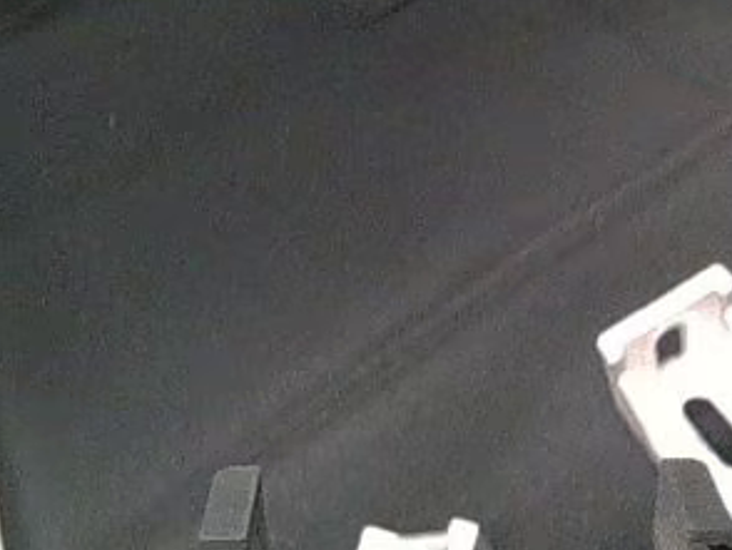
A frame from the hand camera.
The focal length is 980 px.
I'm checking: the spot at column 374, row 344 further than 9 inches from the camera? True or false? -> true
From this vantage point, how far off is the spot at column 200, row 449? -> Estimated at 0.300 metres.
